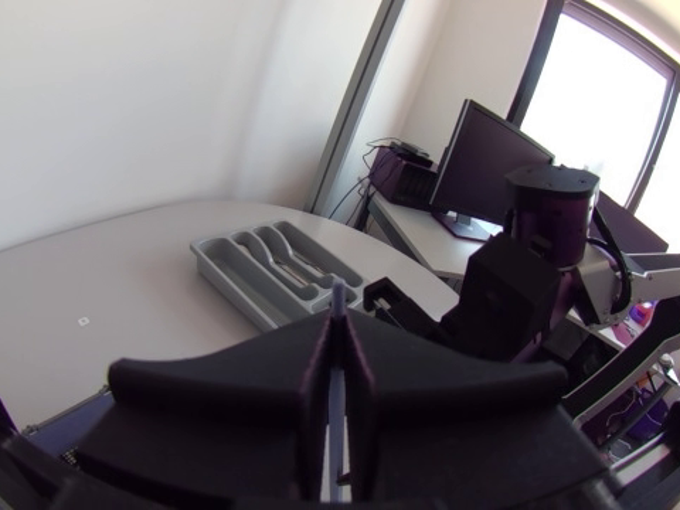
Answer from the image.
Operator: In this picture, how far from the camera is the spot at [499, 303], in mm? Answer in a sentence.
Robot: The depth of the spot at [499, 303] is 140 mm.
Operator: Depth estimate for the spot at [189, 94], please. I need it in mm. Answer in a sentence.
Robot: The distance from the camera to the spot at [189, 94] is 642 mm.
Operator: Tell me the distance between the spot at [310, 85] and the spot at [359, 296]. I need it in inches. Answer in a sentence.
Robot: Taking depth into account, the spot at [310, 85] and the spot at [359, 296] are 31.2 in apart.
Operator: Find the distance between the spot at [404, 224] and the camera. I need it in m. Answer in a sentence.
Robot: The spot at [404, 224] sits 1.244 m from the camera.
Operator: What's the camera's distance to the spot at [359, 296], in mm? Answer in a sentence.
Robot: From the lens, the spot at [359, 296] is about 648 mm away.
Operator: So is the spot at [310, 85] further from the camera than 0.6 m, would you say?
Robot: yes
